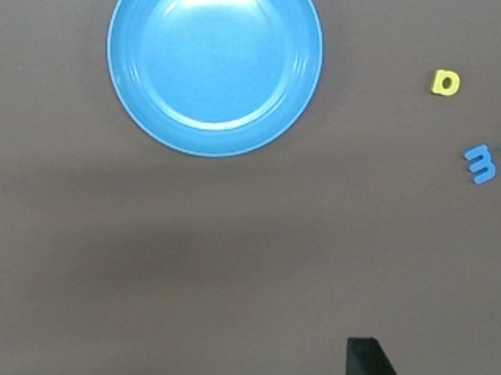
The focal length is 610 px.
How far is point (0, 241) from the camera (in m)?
0.60
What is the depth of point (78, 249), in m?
0.60
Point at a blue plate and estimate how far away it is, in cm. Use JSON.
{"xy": [215, 31], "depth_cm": 56.8}
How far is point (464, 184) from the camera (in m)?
0.61
